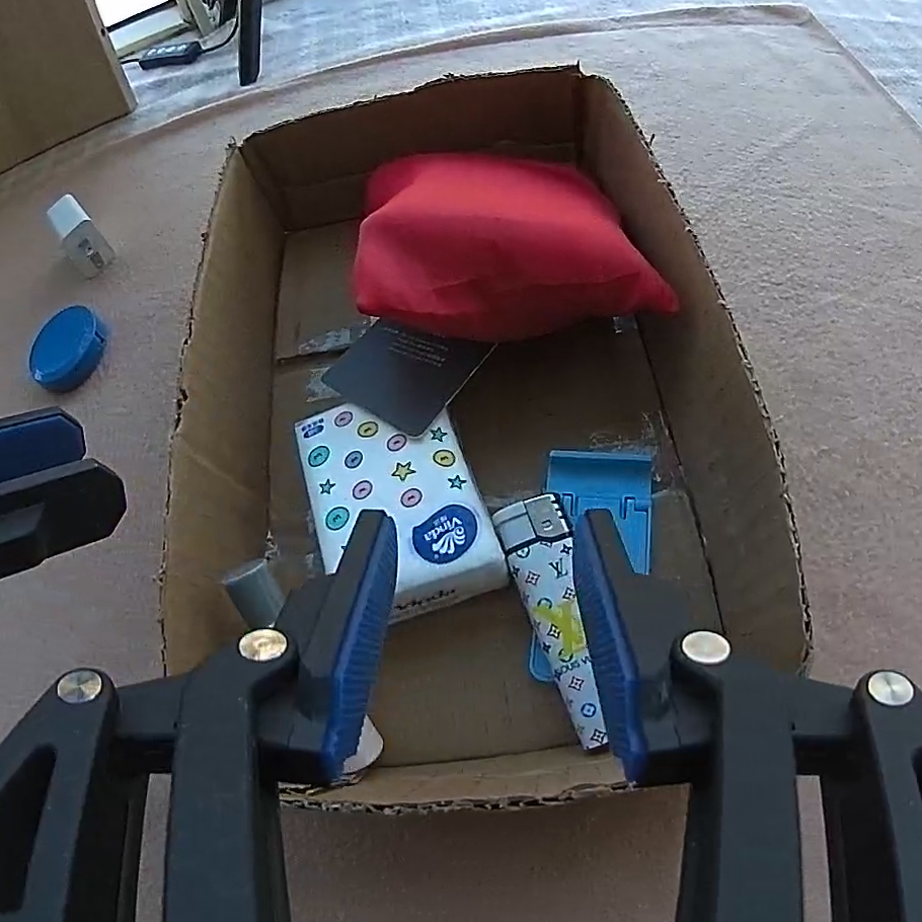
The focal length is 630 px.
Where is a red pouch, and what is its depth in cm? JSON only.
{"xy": [481, 247], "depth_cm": 19.5}
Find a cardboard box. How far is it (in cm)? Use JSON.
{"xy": [470, 732], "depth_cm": 17.5}
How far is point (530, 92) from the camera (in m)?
0.254
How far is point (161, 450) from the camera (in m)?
0.250
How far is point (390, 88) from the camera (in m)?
0.365
